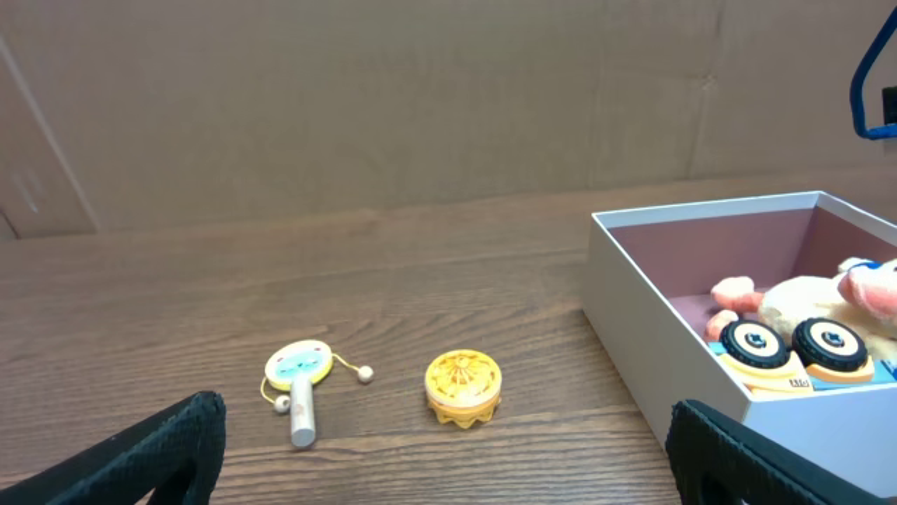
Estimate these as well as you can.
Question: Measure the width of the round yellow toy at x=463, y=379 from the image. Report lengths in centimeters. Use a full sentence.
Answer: The round yellow toy at x=463, y=379 has a width of 4.8 cm.

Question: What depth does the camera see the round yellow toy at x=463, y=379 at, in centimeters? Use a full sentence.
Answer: From where the picture was taken, the round yellow toy at x=463, y=379 is about 30.5 cm away.

